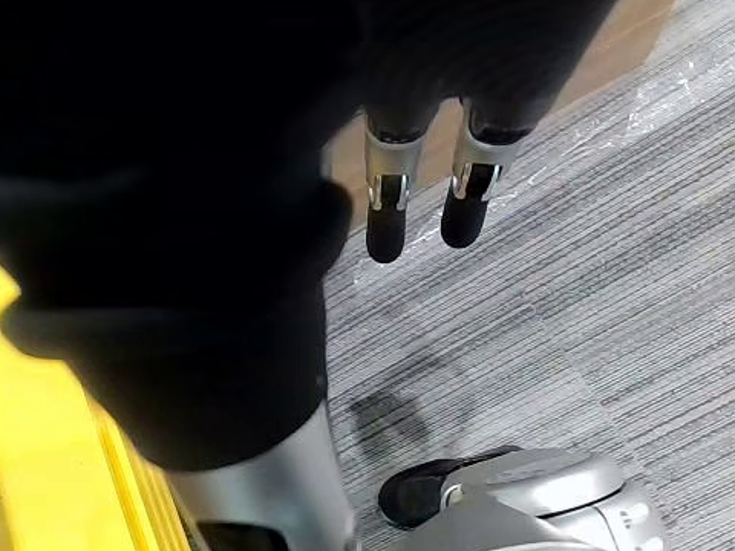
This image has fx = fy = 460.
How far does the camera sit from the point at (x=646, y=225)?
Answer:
24.2 inches
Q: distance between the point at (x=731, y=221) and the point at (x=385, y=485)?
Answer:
21.5 inches
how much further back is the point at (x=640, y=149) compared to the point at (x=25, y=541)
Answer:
12.2 inches
